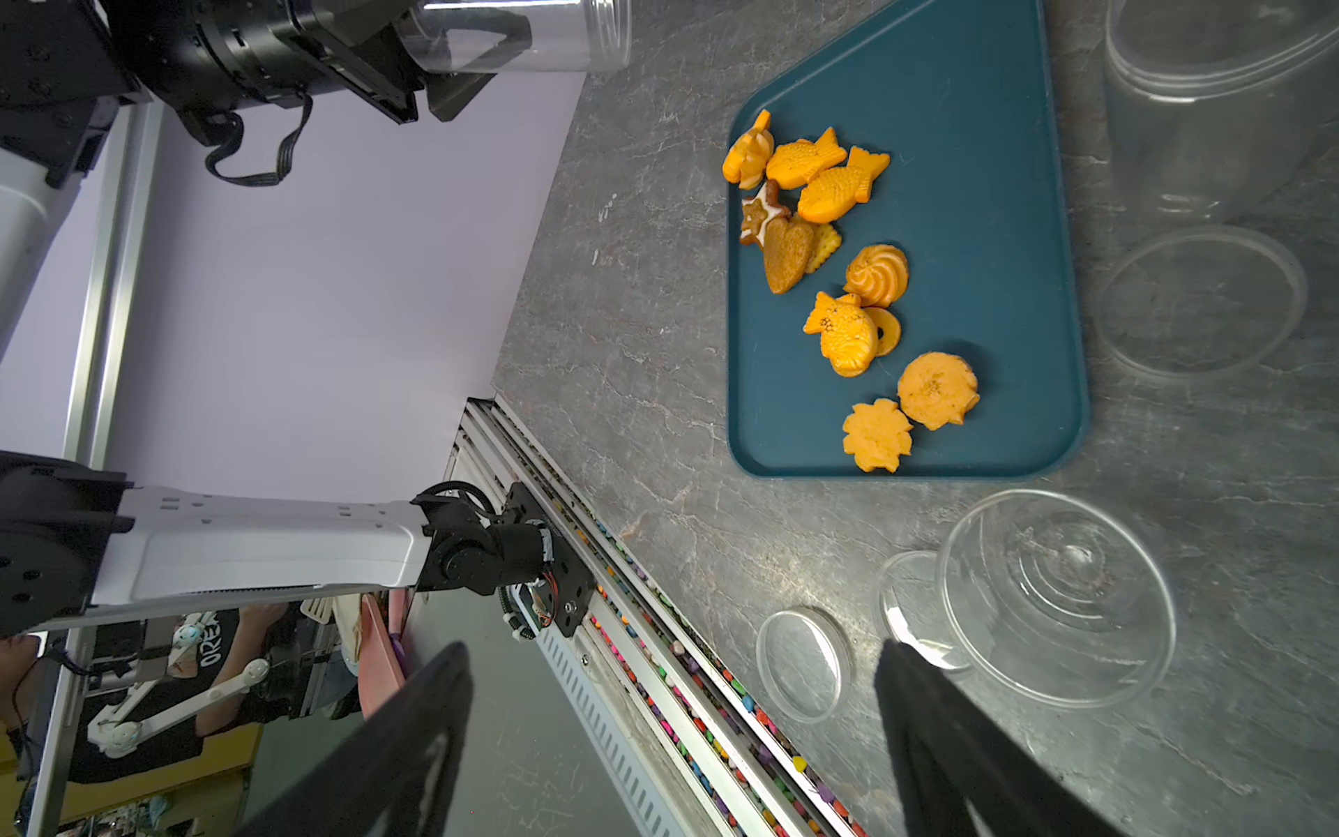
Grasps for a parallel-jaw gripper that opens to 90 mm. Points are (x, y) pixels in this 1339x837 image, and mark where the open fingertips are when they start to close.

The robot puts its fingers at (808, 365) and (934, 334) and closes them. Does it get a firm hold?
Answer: Yes

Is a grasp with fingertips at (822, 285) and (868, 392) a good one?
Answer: Yes

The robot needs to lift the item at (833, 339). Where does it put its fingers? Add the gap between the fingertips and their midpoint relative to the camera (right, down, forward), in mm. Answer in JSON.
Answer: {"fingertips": [[799, 335], [919, 310]], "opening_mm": 83, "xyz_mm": [124, -53, 323]}

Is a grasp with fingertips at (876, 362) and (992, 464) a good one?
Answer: No

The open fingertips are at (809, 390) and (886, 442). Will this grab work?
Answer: No

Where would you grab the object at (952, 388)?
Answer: [[845, 412], [993, 423]]

